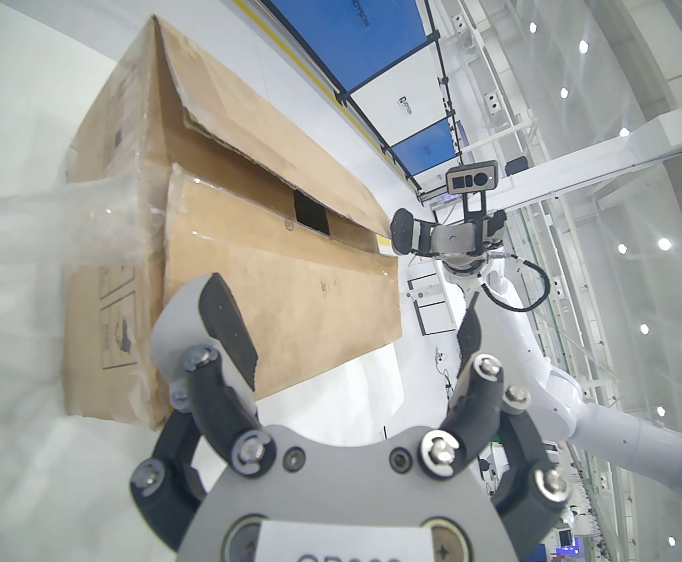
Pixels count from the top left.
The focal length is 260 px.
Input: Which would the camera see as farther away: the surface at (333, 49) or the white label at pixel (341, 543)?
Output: surface at (333, 49)
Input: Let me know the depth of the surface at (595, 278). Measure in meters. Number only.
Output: 5.15
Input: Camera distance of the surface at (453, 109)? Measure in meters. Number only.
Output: 3.25
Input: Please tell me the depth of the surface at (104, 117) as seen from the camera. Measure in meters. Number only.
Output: 0.16
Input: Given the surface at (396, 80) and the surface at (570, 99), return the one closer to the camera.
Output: surface at (396, 80)
